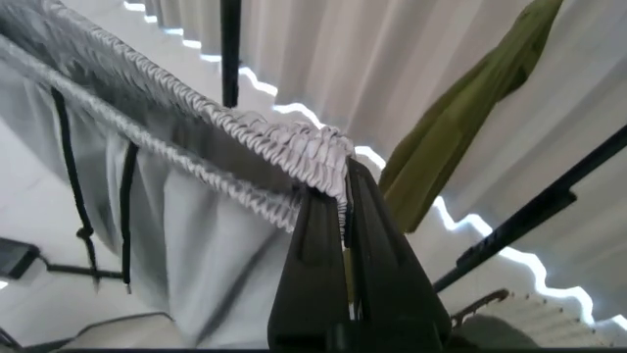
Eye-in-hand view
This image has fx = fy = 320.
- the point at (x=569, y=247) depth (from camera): 47 in
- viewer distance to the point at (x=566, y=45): 34 in
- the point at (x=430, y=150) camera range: 19 in
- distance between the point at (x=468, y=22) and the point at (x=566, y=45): 11 in
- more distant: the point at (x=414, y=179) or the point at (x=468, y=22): the point at (x=468, y=22)
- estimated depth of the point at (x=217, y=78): 65 in
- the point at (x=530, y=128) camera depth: 41 in
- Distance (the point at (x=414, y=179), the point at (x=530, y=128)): 30 in
